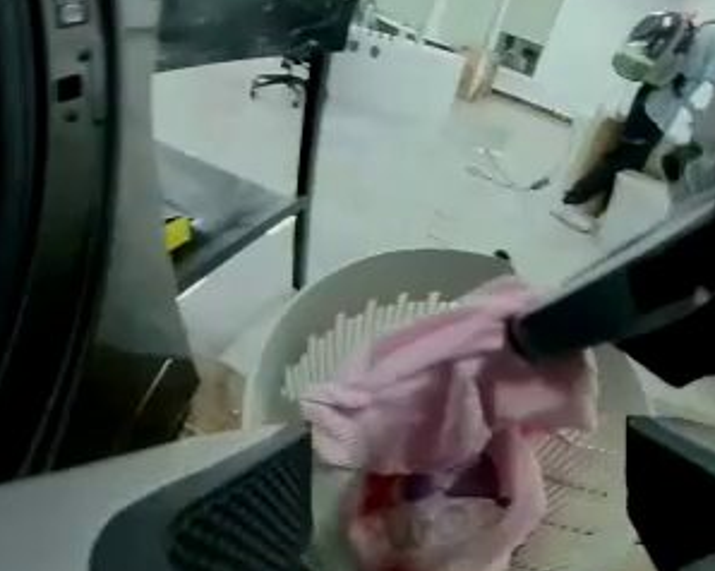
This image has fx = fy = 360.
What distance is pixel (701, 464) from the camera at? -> ~4.7 centimetres.
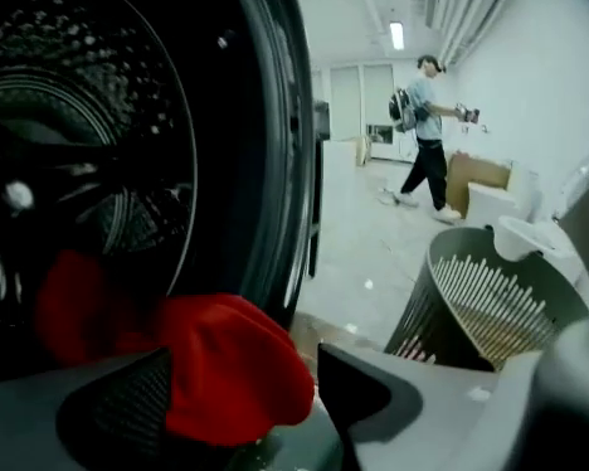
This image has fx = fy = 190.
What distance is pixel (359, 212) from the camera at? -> ~196.0 centimetres.
